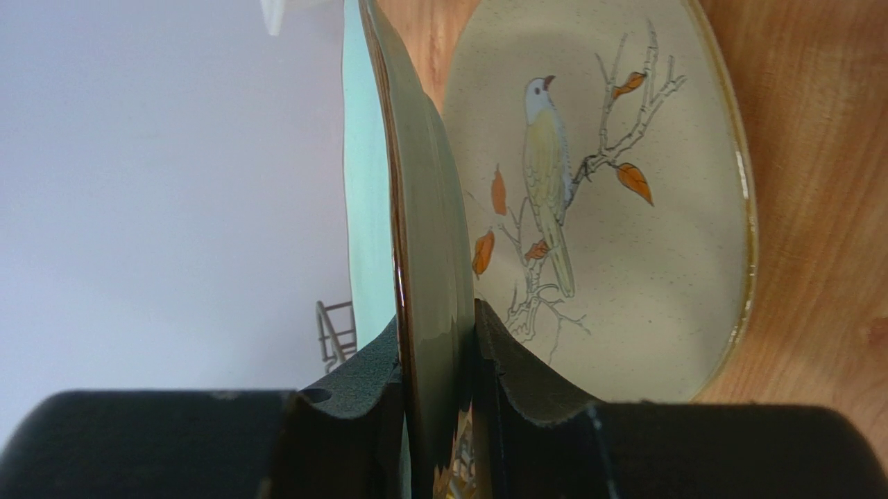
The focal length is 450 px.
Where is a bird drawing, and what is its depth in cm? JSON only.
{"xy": [547, 158], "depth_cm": 21.5}
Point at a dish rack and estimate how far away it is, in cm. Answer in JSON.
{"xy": [337, 340], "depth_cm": 56.6}
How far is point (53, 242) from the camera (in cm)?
39.8
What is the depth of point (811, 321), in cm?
13.1
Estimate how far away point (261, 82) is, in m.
0.417
